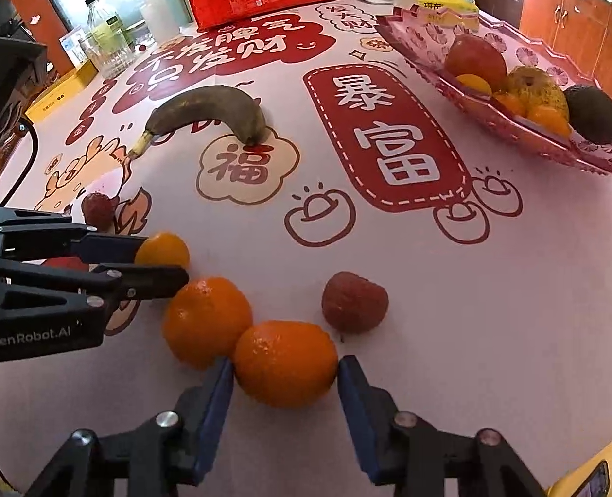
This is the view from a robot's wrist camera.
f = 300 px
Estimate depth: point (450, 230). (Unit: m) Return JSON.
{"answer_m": 0.170}
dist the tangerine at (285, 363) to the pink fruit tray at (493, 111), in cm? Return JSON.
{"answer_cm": 17.2}
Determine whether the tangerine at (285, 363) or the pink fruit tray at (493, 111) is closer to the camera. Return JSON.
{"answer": "tangerine"}
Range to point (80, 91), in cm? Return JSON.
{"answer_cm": 44.6}
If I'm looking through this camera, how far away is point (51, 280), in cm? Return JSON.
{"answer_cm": 8.5}
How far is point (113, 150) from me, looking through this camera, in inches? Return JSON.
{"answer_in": 10.5}
